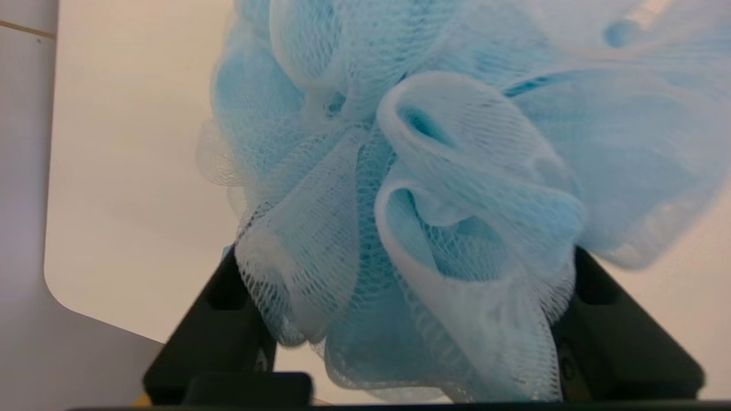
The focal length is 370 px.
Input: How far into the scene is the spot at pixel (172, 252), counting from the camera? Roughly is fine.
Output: 272 mm.
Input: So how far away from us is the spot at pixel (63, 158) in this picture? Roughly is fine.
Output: 270 mm.
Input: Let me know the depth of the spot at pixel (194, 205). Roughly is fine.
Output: 263 mm.
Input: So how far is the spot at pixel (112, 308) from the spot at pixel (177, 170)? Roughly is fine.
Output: 130 mm.
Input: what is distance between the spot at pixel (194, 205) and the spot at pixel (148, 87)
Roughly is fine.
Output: 86 mm.
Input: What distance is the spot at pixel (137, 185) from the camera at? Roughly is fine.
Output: 265 mm.
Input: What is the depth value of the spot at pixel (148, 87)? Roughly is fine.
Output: 250 mm.
